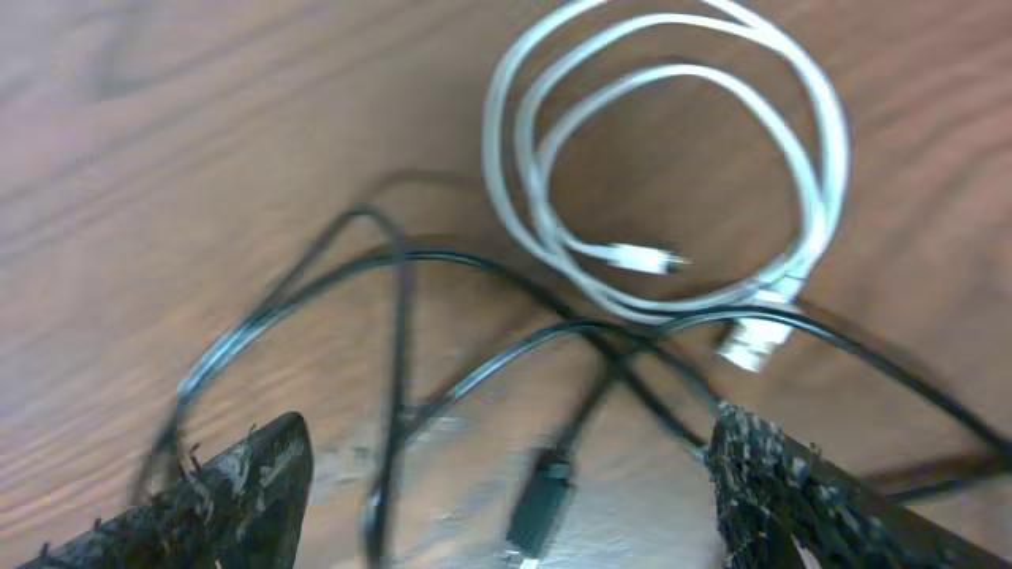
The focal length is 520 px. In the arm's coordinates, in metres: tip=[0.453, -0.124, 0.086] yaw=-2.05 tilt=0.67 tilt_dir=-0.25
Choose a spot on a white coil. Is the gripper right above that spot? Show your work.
White coil: pixel (824, 143)
Where the gripper would land: (547, 435)
Gap right in the picture: about 0.102 m
Gap up in the picture: about 0.104 m
Picture right, in the arm's axes = (cos(yaw), sin(yaw)) = (cos(-2.05), sin(-2.05)) = (-0.461, -0.887)
Picture up, in the arm's axes = (-sin(yaw), cos(yaw)) = (0.887, -0.461)
Move = gap right * picture right + gap up * picture up = 0.102 * (-0.461, -0.887) + 0.104 * (0.887, -0.461) = (0.045, -0.138) m
Target = tip + move = (0.453, -0.124) + (0.045, -0.138) = (0.498, -0.262) m
Length of the move = sqrt(0.045^2 + (-0.138)^2) = 0.145 m
Lined up (within 0.02 m)? 0.145 >= 0.02, so no
